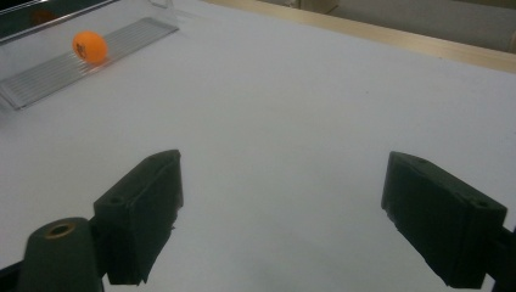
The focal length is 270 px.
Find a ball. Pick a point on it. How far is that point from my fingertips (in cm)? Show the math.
Where the fingertips would meet: at (278, 161), depth ≈ 11.2 cm
Ball: at (90, 46), depth ≈ 33.9 cm
Forward = object depth − fingertip depth = 33.9 − 11.2 = 22.7 cm
Right of the fingertips ≈ -22.4 cm
Down from the fingertips ≈ -13.4 cm
Distance = √(forward² + right² + down²) = √(22.7² + (-22.4)² + (-13.4)²) = 34.6 cm
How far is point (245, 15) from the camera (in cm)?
45.2
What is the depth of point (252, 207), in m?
0.206
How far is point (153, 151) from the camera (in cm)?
25.3
